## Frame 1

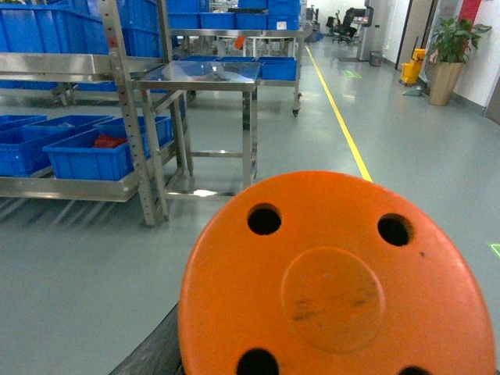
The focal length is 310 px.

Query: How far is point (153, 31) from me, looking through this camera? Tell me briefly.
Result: Point (153, 31) sits about 1.78 m away.
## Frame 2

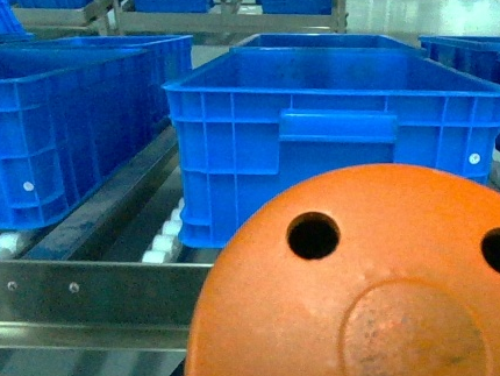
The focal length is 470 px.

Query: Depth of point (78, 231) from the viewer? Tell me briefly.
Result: Depth: 0.49 m.
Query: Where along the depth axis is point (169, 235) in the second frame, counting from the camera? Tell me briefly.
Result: Estimated at 0.53 m.
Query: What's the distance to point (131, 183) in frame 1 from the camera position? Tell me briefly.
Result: Depth: 1.54 m.
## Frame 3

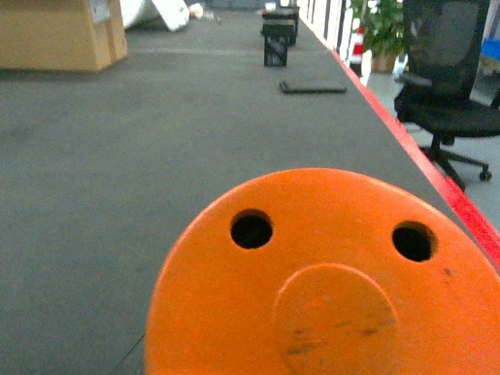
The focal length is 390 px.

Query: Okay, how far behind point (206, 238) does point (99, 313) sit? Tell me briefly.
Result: My estimate is 0.29 m.
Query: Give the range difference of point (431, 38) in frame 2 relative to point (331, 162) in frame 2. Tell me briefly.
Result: by 0.64 m
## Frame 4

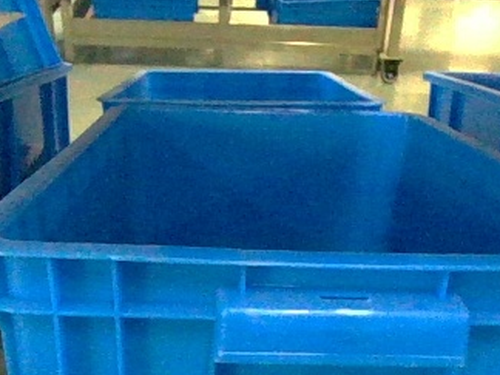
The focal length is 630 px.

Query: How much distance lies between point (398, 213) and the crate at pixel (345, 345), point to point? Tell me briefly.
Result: It comes to 0.42 m.
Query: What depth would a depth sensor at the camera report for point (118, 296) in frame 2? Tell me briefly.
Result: It's roughly 0.44 m from the lens.
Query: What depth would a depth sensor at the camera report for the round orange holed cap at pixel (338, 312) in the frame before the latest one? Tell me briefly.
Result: About 0.07 m from the camera.
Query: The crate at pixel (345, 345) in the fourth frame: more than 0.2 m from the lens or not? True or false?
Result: true
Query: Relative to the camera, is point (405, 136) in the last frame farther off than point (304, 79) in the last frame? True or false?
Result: false
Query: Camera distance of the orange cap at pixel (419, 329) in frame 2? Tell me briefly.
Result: Estimated at 0.07 m.
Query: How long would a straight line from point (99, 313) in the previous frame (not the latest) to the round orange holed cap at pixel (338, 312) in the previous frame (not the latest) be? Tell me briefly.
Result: About 0.36 m apart.
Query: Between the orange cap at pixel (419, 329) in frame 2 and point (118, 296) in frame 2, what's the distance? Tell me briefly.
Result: That's roughly 0.41 m.
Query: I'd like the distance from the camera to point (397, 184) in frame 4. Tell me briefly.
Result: It's 0.66 m away.
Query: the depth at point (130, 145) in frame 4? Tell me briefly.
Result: The depth is 0.65 m.
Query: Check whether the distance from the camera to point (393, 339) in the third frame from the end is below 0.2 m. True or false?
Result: true
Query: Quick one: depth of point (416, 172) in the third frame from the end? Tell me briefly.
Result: 0.08 m.
